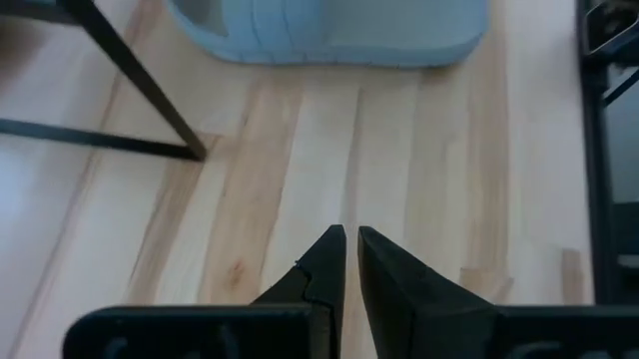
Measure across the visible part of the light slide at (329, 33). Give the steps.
Physical span ≈ 23.3 cm
Edges: (187, 33), (482, 33)
Span in pixels = 482 - 187 = 295 px
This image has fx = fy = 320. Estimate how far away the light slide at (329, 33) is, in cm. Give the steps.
Depth = focal length · physical span / span in pixels = 320 · 23.3 / 295 = 25.3 cm
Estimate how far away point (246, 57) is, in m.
0.253
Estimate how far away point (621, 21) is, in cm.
24.5
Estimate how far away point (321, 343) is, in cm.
3.6
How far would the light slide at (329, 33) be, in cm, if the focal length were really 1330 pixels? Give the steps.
Depth = focal length · physical span / span in pixels = 1330 · 23.3 / 295 = 105.0 cm
